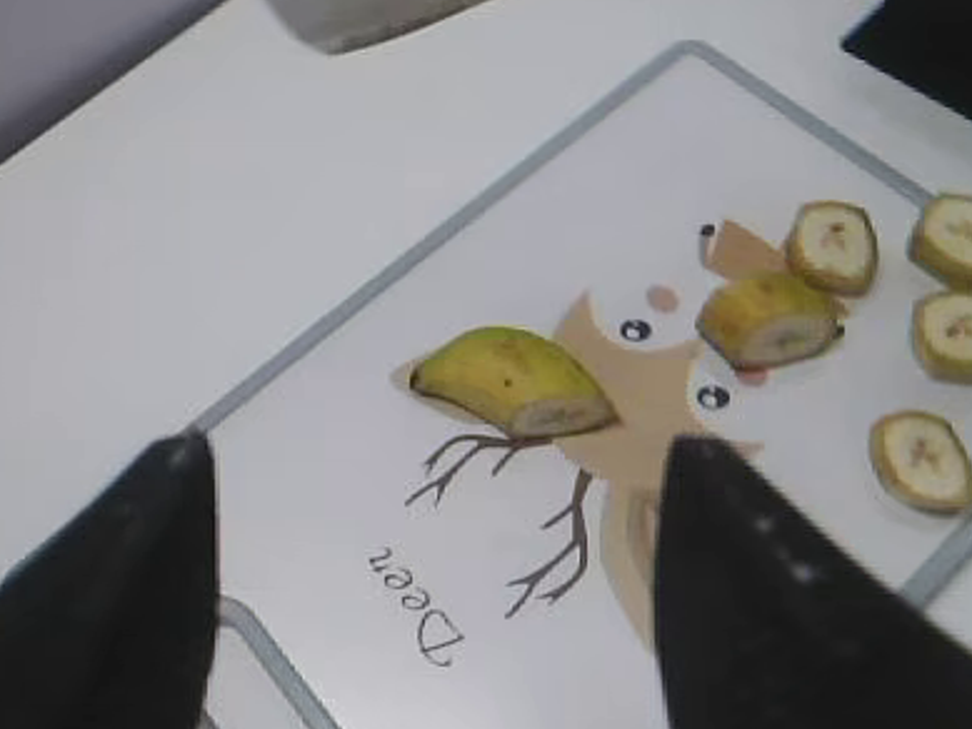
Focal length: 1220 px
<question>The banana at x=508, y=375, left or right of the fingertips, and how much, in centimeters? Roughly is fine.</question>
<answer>Right 3 cm</answer>
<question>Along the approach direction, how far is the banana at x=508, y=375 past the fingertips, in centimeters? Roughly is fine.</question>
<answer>29 cm</answer>
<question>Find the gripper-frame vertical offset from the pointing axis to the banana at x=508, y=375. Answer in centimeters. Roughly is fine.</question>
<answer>Down 14 cm</answer>
